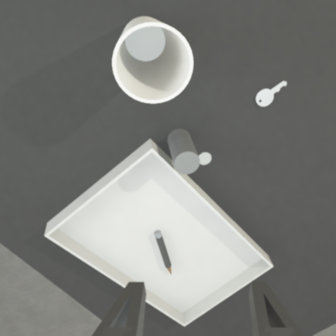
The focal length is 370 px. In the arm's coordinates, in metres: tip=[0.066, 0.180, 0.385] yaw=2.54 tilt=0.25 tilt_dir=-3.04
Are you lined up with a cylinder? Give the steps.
Cylinder: at (183, 152)
Going straight down, the gripper lands at: (134, 36)
Gap right in the image: about 0.042 m
Gap up in the image: about -0.121 m
Image right, in the arm's axes = (cos(yaw), sin(yaw)) = (cos(2.54), sin(2.54)) = (-0.824, 0.566)
Image up, in the arm's axes = (-sin(yaw), cos(yaw)) = (-0.566, -0.824)
Move = gap right * image right + gap up * image up = 0.042 * (-0.824, 0.566) + (-0.121) * (-0.566, -0.824) = (0.034, 0.123) m
Target = tip + move = (0.066, 0.180) + (0.034, 0.123) = (0.100, 0.303) m
Distance to move = sqrt(0.034^2 + 0.123^2) = 0.128 m
Lined up (within 0.02 m)? 0.128 >= 0.02, so no
